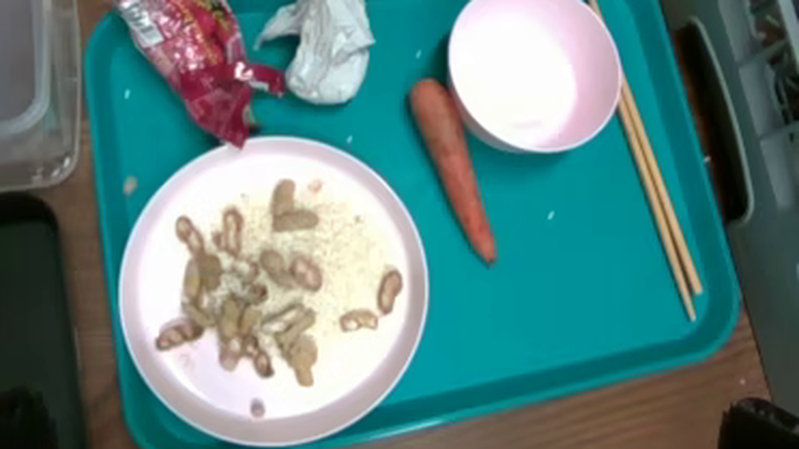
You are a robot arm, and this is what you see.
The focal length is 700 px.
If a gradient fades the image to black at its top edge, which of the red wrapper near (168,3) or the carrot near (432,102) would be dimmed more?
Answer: The red wrapper
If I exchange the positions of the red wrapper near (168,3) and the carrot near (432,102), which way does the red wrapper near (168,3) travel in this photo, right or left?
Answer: Right
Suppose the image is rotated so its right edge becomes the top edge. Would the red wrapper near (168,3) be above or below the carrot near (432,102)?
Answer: Below
